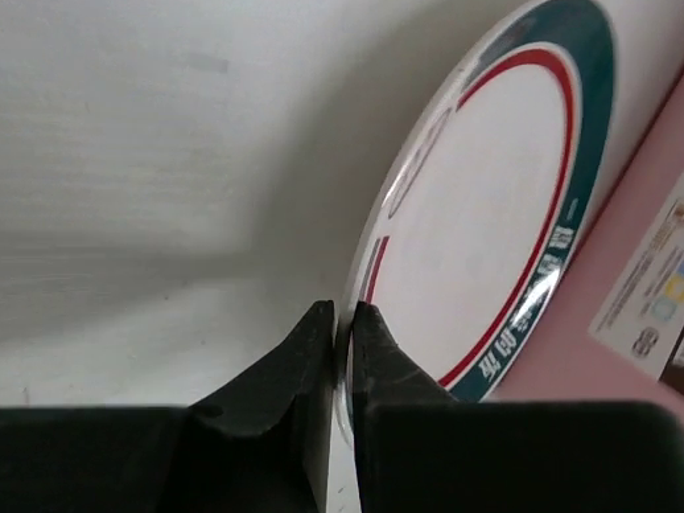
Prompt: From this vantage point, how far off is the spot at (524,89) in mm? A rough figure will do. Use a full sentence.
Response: The spot at (524,89) lies at roughly 174 millimeters from the camera.

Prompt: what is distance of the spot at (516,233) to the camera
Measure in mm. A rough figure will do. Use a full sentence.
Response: The distance from the camera to the spot at (516,233) is 234 millimeters.

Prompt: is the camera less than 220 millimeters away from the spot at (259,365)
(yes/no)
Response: yes

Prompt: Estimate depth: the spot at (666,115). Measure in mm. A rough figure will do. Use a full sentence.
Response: In this image, the depth of the spot at (666,115) is roughly 282 millimeters.

